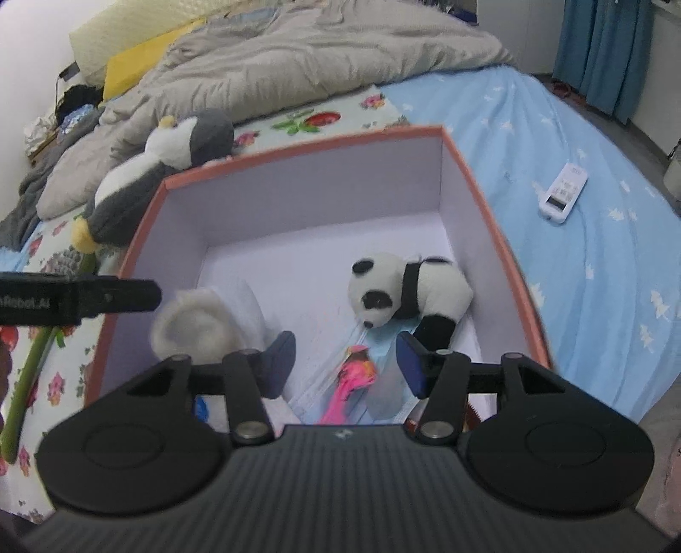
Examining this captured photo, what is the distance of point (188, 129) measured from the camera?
412 mm

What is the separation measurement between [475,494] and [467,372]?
4.5cm

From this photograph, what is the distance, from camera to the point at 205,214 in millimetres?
347

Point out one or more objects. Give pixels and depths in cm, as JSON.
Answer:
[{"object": "orange-rimmed cardboard box", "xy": [464, 206], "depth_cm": 25.7}]

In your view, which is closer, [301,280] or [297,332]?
[297,332]

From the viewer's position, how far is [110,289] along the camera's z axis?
0.134 m

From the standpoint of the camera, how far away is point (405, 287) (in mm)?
252

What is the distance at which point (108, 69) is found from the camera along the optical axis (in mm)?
1140

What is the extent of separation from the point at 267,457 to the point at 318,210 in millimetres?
324

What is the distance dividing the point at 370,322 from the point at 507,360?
17.6 cm

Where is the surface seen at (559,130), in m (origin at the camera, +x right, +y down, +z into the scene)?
(0.389, -0.240, 0.441)

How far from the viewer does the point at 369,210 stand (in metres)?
0.359

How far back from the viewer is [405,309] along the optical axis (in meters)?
0.257

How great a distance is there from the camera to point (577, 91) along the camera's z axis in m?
1.494

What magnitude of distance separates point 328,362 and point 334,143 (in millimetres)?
207

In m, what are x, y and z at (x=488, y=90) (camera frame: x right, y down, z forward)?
(0.297, -0.359, 0.540)

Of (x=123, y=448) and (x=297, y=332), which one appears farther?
(x=297, y=332)

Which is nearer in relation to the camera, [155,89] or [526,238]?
[526,238]
